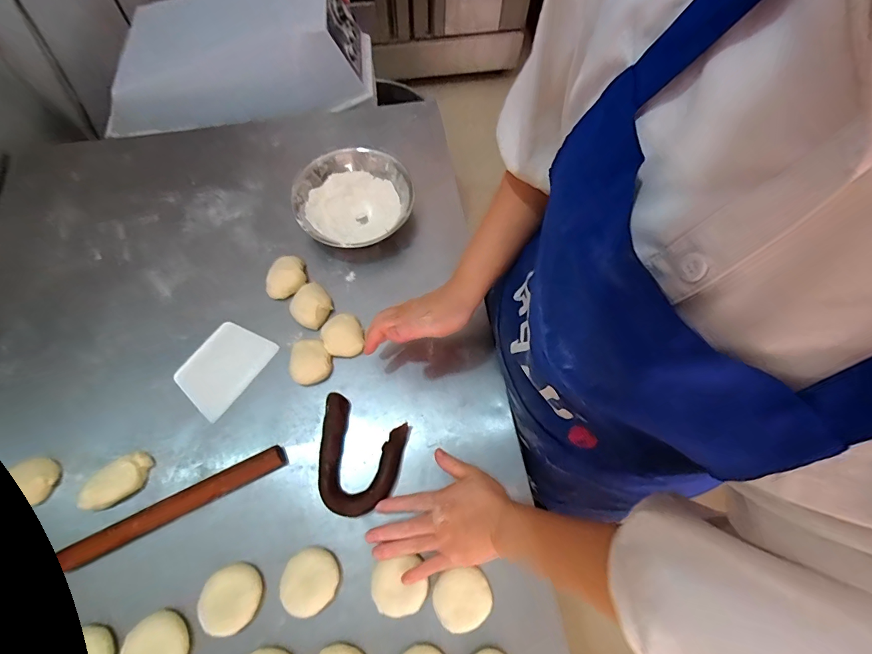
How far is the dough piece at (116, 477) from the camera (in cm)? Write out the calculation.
Edges: (78, 506), (154, 460)
Real span ≈ 11.4 cm
Span in pixels = √((154 − 78)² + (506 − 460)²) = 89 px
Focal length ≈ 400 px
Depth = focal length × real span / span in pixels = 400 × 11.4 / 89 = 51.2 cm
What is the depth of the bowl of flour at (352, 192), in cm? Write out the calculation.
Edges: (291, 198), (414, 198)
Real span ≈ 20.1 cm
Span in pixels = 414 − 291 = 123 px
Depth = focal length × real span / span in pixels = 400 × 20.1 / 123 = 65.4 cm
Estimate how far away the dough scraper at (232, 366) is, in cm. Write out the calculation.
Edges: (265, 338), (198, 410)
Real span ≈ 14.3 cm
Span in pixels = √((265 − 198)² + (410 − 338)²) = 98 px
Depth = focal length × real span / span in pixels = 400 × 14.3 / 98 = 58.4 cm
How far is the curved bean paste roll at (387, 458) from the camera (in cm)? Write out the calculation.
Edges: (340, 393), (340, 516)
Real span ≈ 16.0 cm
Span in pixels = 516 − 393 = 123 px
Depth = focal length × real span / span in pixels = 400 × 16.0 / 123 = 52.0 cm
